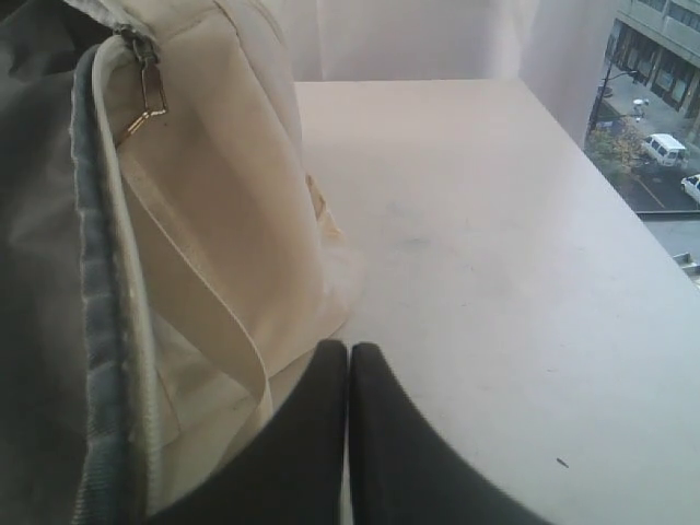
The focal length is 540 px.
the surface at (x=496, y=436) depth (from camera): 28.4 centimeters.
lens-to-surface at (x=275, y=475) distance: 6.9 centimeters.
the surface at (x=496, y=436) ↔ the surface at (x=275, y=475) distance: 24.3 centimeters.
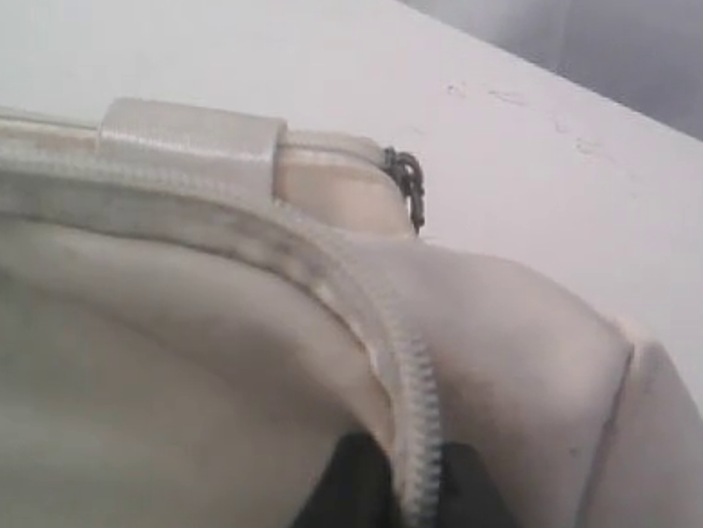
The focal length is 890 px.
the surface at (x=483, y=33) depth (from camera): 52.8 centimeters.
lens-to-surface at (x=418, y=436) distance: 11.2 centimeters.
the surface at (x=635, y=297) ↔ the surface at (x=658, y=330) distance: 1.7 centimeters.
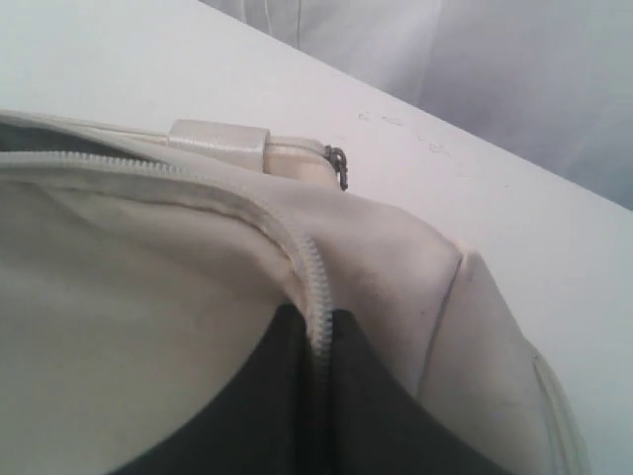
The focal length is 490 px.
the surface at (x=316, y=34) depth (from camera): 53.1 centimeters.
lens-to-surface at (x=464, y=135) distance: 42.9 centimeters.
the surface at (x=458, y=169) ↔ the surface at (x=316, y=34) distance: 23.2 centimeters.
